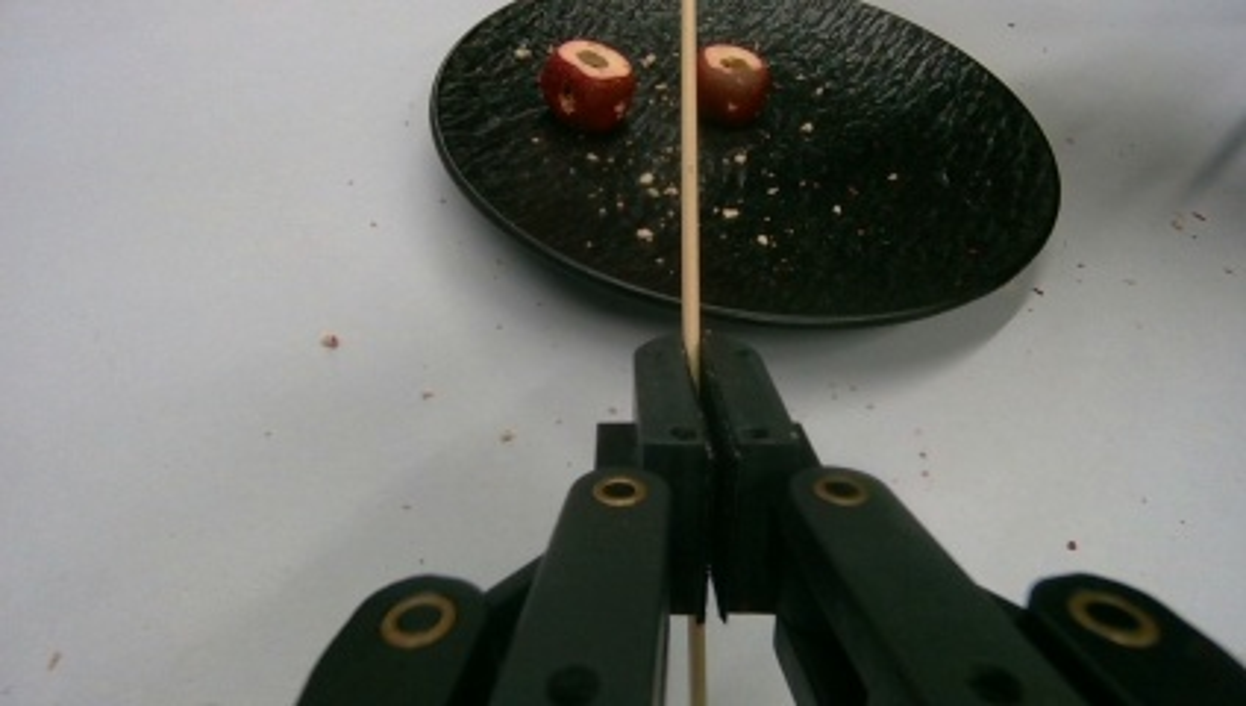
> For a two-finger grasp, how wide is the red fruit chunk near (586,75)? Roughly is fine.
approximately 29 mm
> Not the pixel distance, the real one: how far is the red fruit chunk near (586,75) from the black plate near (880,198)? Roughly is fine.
approximately 104 mm
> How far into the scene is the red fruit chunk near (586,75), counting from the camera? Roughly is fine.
approximately 205 mm
